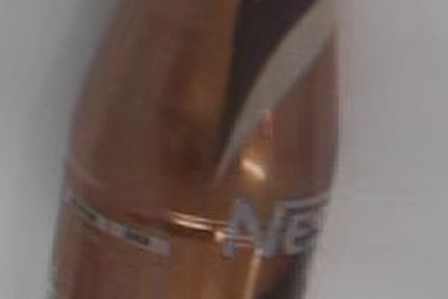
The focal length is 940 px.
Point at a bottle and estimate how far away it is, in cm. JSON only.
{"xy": [201, 154], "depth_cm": 17.7}
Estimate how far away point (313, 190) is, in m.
0.189
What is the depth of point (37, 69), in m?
0.226
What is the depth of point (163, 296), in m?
0.187
